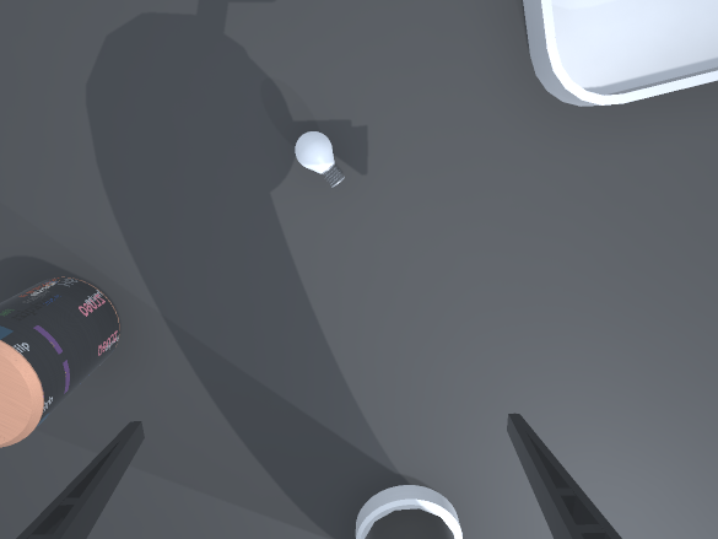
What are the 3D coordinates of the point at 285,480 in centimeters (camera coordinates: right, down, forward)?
(-6.2, 17.8, 43.4)

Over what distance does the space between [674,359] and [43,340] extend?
1.461 feet

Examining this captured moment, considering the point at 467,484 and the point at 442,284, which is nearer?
the point at 442,284

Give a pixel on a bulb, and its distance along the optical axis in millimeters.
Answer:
(318, 156), 337 millimeters

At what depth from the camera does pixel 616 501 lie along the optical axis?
0.443m

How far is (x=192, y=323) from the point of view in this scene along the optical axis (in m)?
0.393

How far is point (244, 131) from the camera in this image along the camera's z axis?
355 mm

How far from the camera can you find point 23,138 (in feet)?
1.161

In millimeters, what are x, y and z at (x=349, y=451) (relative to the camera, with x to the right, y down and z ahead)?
(-8, 150, 426)

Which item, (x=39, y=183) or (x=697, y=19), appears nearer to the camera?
(x=697, y=19)

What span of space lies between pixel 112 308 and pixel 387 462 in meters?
0.249

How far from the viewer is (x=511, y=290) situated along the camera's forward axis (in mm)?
389

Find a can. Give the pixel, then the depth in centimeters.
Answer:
(30, 357), 28.9 centimeters

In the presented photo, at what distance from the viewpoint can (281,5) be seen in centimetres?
33.3

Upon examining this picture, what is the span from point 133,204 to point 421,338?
0.765ft

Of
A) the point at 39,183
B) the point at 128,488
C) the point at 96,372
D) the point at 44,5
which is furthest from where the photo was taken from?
the point at 128,488

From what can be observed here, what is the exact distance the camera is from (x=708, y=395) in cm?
41.6

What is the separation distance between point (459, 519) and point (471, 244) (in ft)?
0.802

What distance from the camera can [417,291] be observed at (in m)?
0.388
